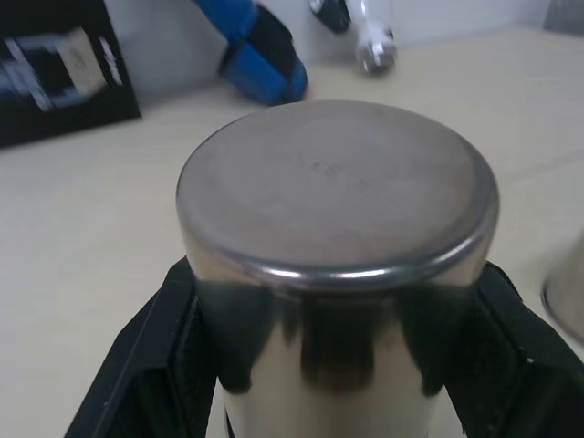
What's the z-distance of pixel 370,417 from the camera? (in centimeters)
6.3 cm

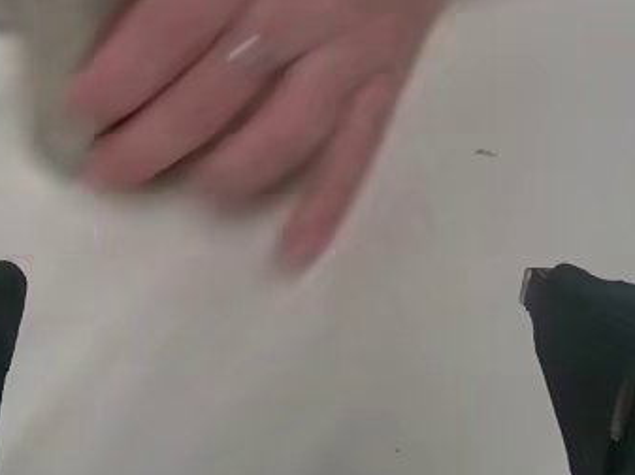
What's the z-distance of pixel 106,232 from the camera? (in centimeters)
22.1 cm

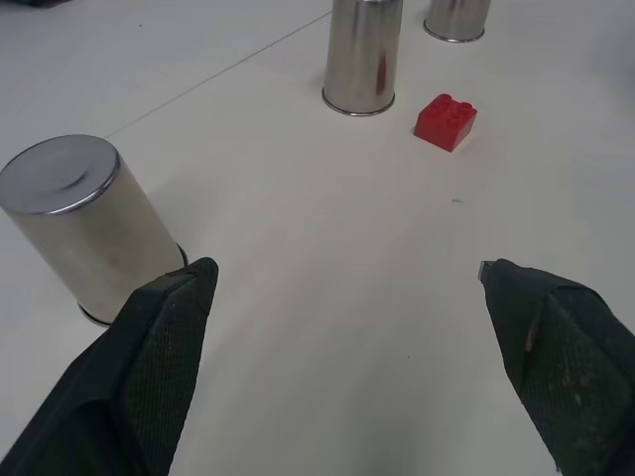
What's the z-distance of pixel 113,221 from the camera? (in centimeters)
16.2 cm

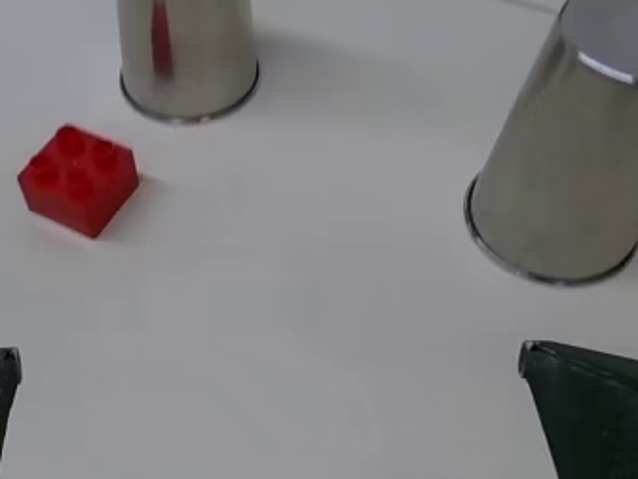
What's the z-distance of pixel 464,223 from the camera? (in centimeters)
28.1 cm

